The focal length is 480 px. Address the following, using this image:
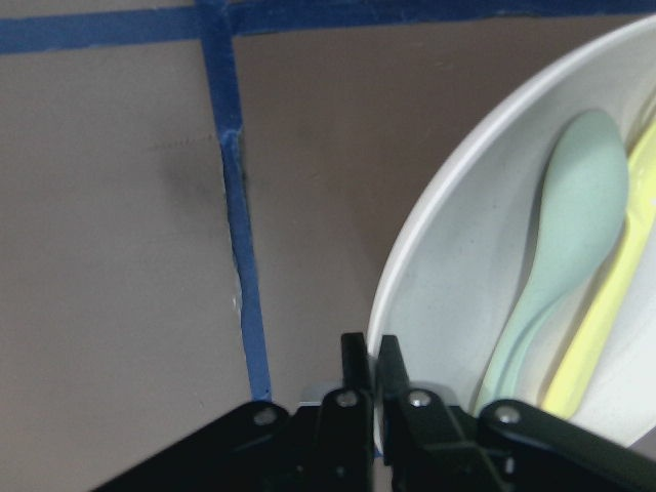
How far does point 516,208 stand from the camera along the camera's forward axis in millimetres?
165

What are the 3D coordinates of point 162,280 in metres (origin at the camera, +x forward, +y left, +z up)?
(0.199, 0.072, -0.015)

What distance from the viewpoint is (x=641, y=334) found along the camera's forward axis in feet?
0.742

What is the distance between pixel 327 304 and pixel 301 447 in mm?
139

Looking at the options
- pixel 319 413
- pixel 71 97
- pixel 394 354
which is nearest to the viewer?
pixel 319 413

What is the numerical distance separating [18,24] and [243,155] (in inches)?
3.10

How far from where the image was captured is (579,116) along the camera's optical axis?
0.154 metres

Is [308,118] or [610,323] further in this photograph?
[610,323]

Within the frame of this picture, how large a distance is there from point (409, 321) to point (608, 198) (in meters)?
0.080

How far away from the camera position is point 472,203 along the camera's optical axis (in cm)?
15.8

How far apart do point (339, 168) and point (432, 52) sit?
55 mm

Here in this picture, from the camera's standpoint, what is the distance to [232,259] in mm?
201

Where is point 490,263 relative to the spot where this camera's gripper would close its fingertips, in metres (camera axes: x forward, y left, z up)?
(0.014, -0.044, 0.032)

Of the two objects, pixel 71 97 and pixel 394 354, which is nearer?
pixel 394 354

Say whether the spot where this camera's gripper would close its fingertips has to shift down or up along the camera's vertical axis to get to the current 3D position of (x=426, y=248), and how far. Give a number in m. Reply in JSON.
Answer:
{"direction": "up", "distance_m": 0.037}

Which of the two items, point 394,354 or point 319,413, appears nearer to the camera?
point 319,413

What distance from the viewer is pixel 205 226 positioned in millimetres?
191

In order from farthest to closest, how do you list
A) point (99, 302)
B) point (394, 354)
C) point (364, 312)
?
point (364, 312), point (99, 302), point (394, 354)

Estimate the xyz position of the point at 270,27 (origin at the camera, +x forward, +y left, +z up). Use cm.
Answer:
(16.2, 2.2, 7.3)

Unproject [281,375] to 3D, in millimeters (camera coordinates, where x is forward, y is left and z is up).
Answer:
(240, 27, -66)

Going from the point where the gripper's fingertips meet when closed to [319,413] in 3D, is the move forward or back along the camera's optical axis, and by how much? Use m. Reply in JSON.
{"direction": "back", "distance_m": 0.052}

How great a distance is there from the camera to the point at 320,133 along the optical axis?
183 mm

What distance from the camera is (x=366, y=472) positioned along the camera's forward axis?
3.22 inches

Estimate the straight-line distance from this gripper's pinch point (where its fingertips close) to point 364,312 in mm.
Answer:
73

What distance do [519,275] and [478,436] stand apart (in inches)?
3.55

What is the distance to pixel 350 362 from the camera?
133 millimetres

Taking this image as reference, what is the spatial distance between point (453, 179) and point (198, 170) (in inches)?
3.71
